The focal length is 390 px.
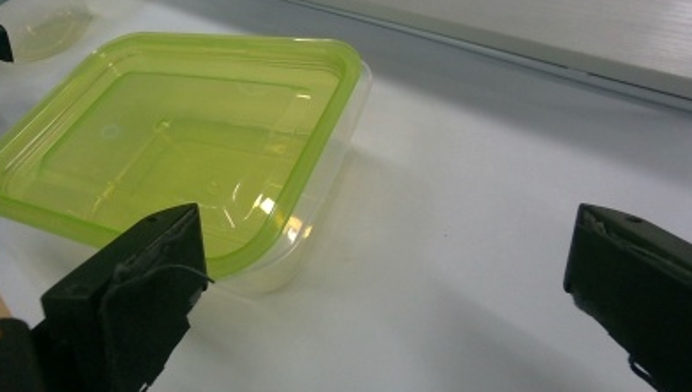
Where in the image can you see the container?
(170, 135)

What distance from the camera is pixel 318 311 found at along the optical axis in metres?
0.15

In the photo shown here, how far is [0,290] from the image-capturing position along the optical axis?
18.9 centimetres

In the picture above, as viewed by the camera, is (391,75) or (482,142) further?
(391,75)

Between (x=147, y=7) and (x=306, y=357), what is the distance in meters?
0.33

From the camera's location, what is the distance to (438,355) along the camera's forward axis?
131mm

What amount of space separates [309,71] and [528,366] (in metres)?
0.15

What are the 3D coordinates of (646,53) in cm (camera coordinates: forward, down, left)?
(16.5, -6.2, -13.2)

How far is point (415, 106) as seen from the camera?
0.649 feet

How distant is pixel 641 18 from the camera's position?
0.582 ft

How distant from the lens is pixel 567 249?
0.14 m

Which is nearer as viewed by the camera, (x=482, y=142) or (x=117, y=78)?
(x=482, y=142)

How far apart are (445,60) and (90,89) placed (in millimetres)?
186

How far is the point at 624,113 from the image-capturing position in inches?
6.62

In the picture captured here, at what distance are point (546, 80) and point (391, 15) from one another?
97 mm

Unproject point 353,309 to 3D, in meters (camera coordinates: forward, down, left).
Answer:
(0.147, 0.044, -0.003)

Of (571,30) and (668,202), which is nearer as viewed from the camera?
(668,202)

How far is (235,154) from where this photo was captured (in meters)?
0.19
